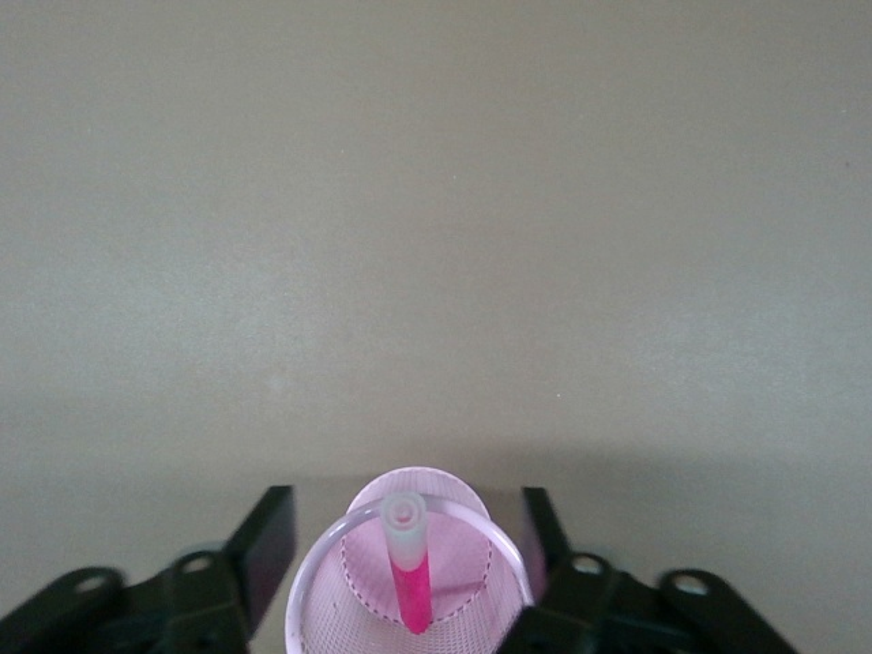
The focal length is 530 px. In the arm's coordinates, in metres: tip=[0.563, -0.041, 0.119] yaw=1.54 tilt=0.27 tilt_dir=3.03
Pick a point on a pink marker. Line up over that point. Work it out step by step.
Pink marker: pixel (412, 579)
Where the gripper would land: (408, 526)
Gap right in the picture: about 0.000 m
Gap up in the picture: about -0.027 m
Picture right, in the arm's axes = (cos(yaw), sin(yaw)) = (cos(1.54), sin(1.54)) = (0.031, 1.000)
Picture up, in the arm's axes = (-sin(yaw), cos(yaw)) = (-1.000, 0.031)
Move = gap right * picture right + gap up * picture up = 0.000 * (0.031, 1.000) + (-0.027) * (-1.000, 0.031) = (0.027, -0.001) m
Goal = tip + move = (0.563, -0.041) + (0.027, -0.001) = (0.590, -0.042) m
Distance to move = sqrt(0.027^2 + (-0.001)^2) = 0.027 m
Already lined up (within 0.02 m)? 0.027 >= 0.02, so no
